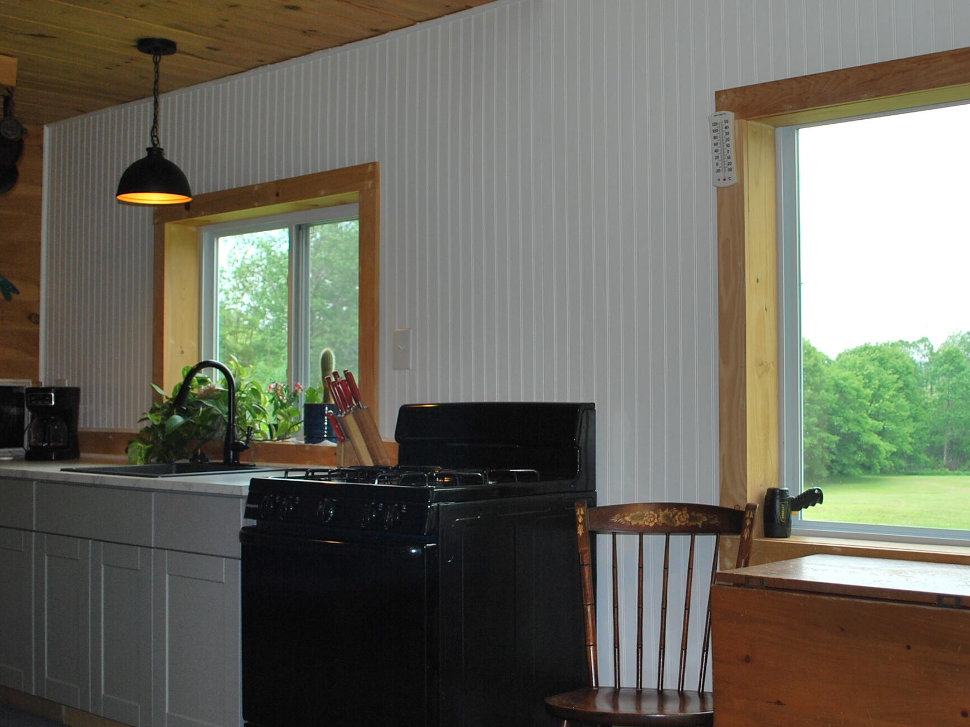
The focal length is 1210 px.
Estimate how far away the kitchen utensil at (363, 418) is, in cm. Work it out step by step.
Edge pixels: (345, 371), (383, 465)
Real span ≈ 32.9 cm
Span in pixels = √((383 − 345)² + (465 − 371)²) = 101 px
Distance = focal length × real span ÷ span in pixels = 1210 × 32.9 ÷ 101 = 394.1 cm
